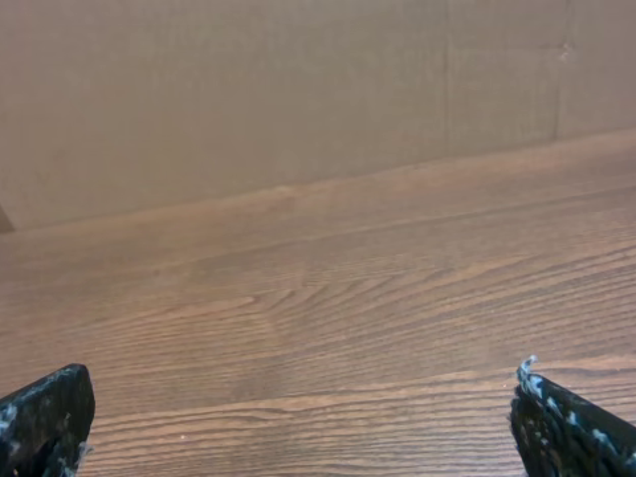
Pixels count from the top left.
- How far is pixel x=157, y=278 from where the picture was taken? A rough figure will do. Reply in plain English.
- I'd say 19 inches.
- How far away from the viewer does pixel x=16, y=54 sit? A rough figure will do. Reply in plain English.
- Maybe 22 inches.
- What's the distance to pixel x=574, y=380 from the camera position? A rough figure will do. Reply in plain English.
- 11 inches.
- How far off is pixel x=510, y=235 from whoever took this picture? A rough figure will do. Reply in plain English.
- The camera is 17 inches from pixel x=510, y=235.
